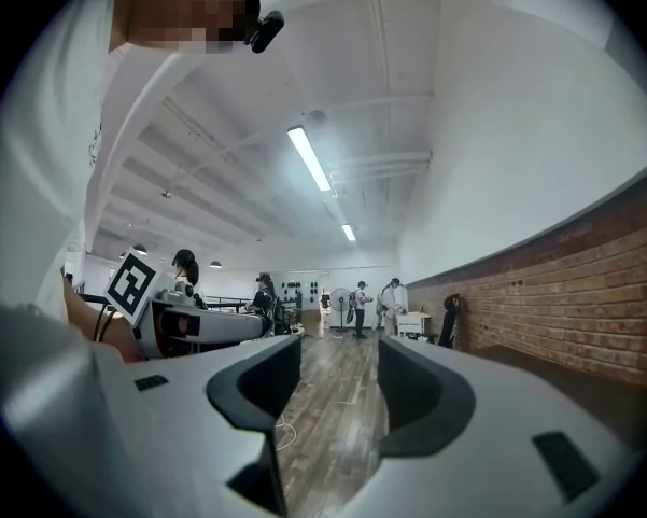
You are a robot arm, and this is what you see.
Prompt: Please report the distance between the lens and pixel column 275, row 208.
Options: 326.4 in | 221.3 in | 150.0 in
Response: 150.0 in

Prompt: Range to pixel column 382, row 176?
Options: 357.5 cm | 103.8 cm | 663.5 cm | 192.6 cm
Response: 192.6 cm

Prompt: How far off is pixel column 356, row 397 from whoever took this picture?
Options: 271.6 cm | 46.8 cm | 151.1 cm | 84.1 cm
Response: 151.1 cm

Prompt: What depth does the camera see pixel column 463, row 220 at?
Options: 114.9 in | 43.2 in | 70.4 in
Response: 43.2 in

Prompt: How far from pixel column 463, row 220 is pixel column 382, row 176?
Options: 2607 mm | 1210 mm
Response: 1210 mm

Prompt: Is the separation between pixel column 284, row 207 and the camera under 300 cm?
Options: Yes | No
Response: No

